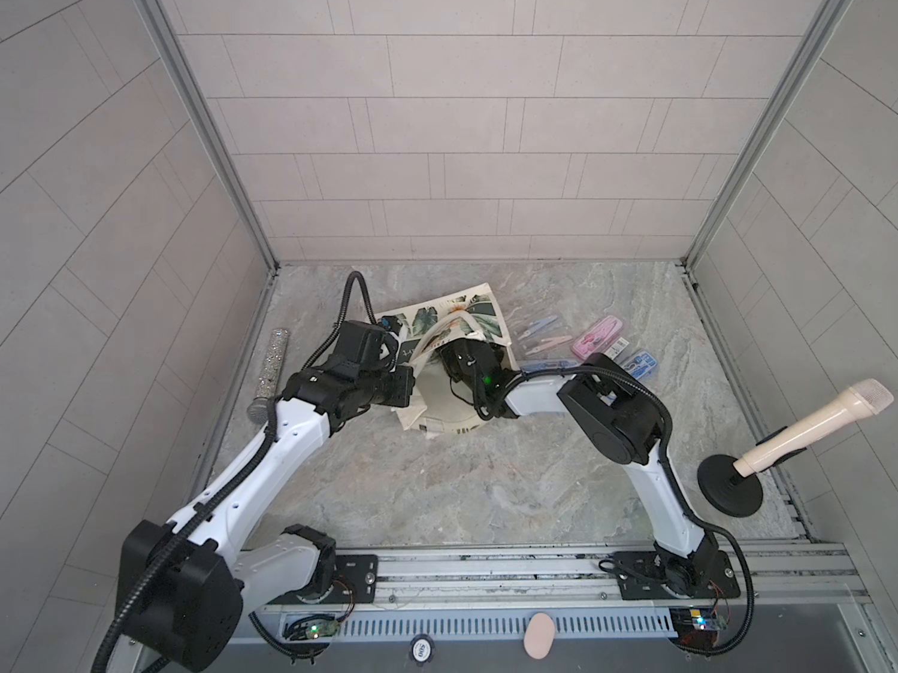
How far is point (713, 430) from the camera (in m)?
0.904
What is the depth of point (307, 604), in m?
0.698
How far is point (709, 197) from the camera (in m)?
1.087
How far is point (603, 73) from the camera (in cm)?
87.1
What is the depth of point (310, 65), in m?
0.859
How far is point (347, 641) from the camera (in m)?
0.684
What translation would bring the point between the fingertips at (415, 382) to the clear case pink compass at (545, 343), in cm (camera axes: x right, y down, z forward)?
28.0, -4.8, 22.6
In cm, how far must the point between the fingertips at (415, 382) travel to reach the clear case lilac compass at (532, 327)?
37.2
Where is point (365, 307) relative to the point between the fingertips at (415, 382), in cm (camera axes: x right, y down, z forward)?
-7.1, -14.0, -9.6
